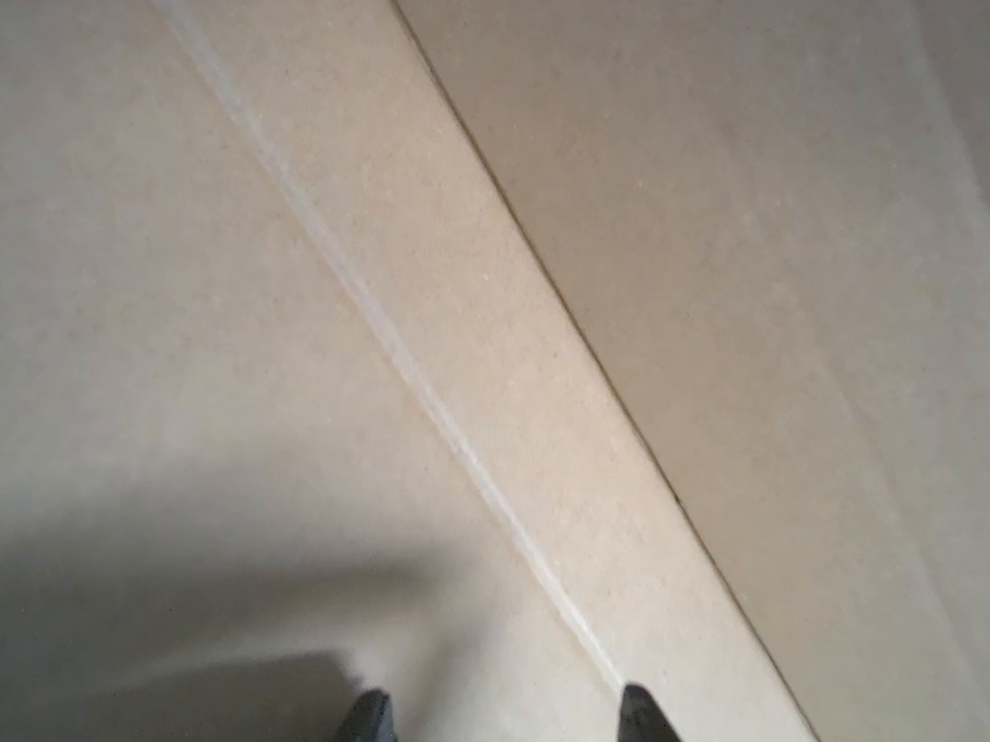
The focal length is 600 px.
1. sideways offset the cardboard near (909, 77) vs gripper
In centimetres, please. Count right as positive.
+6.1
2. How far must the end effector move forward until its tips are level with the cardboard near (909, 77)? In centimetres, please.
3.5
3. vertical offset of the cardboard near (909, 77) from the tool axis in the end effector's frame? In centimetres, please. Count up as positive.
+8.3
